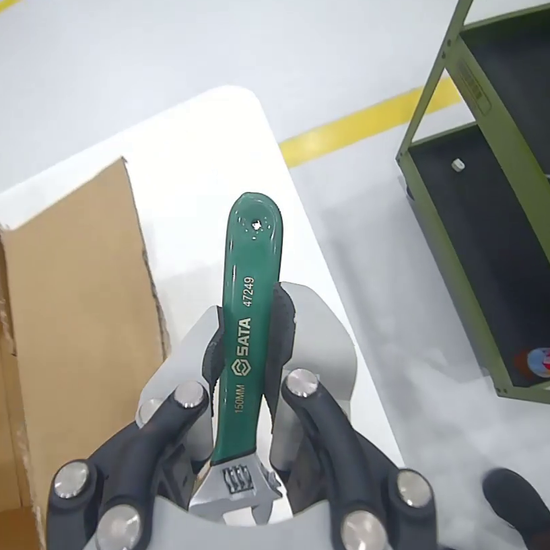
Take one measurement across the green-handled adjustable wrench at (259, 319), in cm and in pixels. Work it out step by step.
Actual size ≈ 12.4 cm
Edges: (233, 510), (275, 204)
Size in the image = √((275 − 233)² + (510 − 204)²) = 309 px
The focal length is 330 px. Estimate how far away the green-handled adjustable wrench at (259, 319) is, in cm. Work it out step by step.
Depth = focal length × actual size / size in the image = 330 × 12.4 / 309 = 13.2 cm
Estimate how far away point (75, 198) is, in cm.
22.0
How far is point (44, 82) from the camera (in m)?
1.282
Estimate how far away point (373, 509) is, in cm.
6.2
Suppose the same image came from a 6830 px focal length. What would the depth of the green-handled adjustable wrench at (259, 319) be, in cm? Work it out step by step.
Depth = focal length × actual size / size in the image = 6830 × 12.4 / 309 = 274.1 cm
